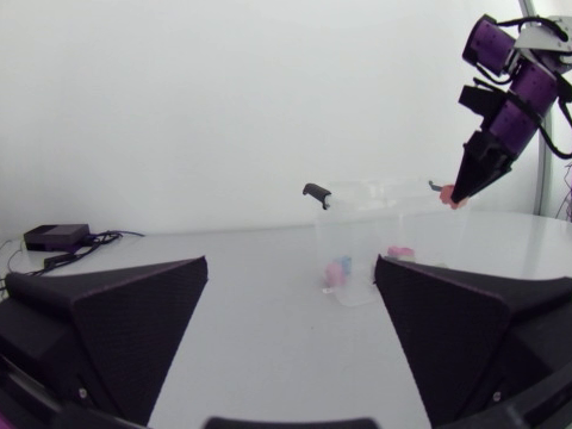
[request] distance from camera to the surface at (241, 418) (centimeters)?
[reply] 21.2 cm.
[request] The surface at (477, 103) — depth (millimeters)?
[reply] 239 mm.
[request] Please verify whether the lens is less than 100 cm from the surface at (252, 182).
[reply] Yes.
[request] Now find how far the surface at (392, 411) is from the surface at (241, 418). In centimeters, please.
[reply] 15.1 cm.
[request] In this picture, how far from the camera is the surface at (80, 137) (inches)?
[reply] 26.0 in.
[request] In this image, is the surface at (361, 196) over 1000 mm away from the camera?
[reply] No.
